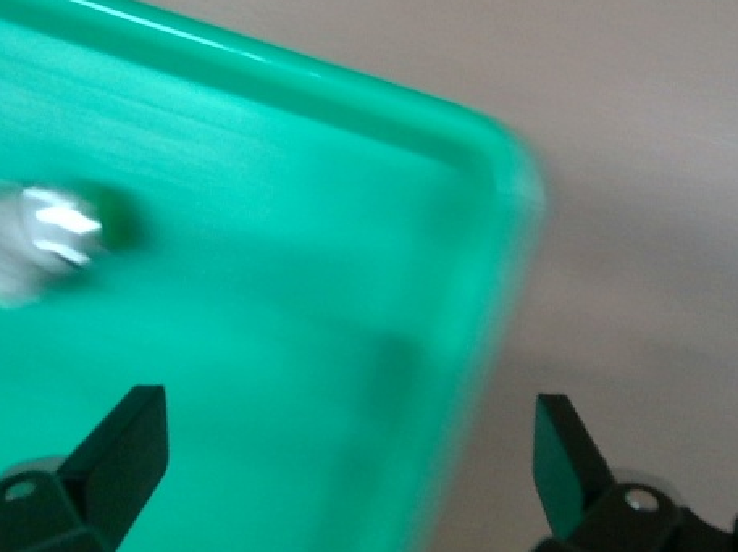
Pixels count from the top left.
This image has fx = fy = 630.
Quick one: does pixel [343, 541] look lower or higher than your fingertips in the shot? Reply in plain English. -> In the shot, pixel [343, 541] appears lower than the fingertips.
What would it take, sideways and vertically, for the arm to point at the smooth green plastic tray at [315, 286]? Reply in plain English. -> 0.7 inches to the left and 0.7 inches up to line up with the smooth green plastic tray at [315, 286].
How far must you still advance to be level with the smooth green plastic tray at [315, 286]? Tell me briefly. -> I'd say 3.2 inches.
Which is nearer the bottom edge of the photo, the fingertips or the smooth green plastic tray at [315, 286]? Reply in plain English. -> The fingertips are closer to the bottom edge than the smooth green plastic tray at [315, 286].
